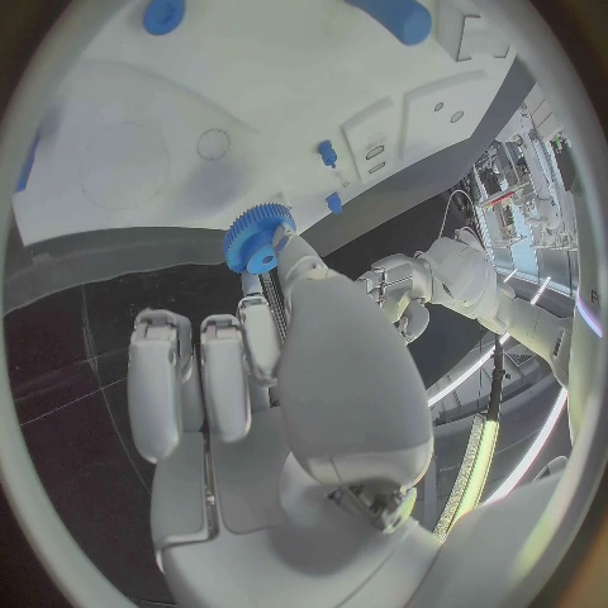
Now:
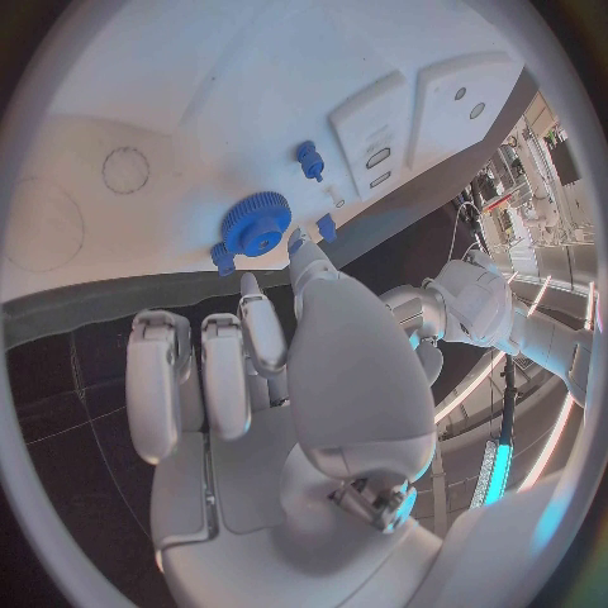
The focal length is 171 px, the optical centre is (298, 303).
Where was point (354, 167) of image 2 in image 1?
[356, 158]
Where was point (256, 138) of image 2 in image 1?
[295, 138]
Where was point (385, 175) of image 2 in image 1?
[381, 164]
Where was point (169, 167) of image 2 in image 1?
[238, 150]
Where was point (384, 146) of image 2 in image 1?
[379, 144]
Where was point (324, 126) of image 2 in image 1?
[338, 131]
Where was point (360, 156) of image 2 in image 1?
[361, 151]
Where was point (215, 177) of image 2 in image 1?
[265, 160]
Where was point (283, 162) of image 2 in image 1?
[308, 154]
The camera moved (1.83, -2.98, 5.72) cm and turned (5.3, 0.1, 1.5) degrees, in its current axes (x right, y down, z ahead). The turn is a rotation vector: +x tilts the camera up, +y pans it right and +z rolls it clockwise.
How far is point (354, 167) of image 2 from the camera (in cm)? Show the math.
Same point in image 1: (356, 158)
Lens distortion: too large to triangulate
Depth ≈ 13.8 cm
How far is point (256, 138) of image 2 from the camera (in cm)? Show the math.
Same point in image 1: (295, 138)
Lens distortion: too large to triangulate
Depth ≈ 8.0 cm
